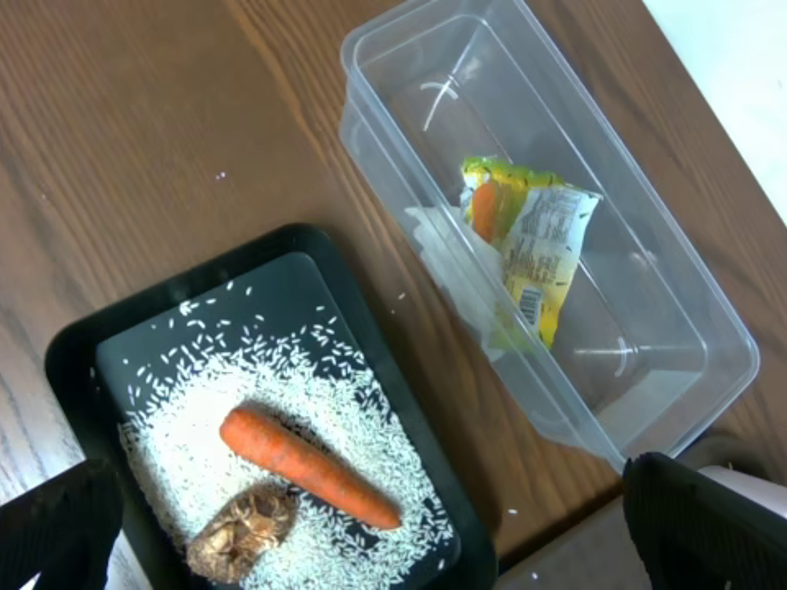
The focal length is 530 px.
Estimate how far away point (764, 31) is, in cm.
42.7
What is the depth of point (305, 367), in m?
0.372
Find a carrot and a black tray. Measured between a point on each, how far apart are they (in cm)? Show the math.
Carrot: at (256, 436), depth ≈ 33.2 cm
Black tray: at (92, 399), depth ≈ 33.7 cm
Difference in the image plane ≈ 10.8 cm
Depth difference = 33.7 − 33.2 = 0.5 cm
Distance = √(difference in the image plane² + depth difference²) = √(10.8² + 0.5²) = 10.8 cm
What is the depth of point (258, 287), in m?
0.373
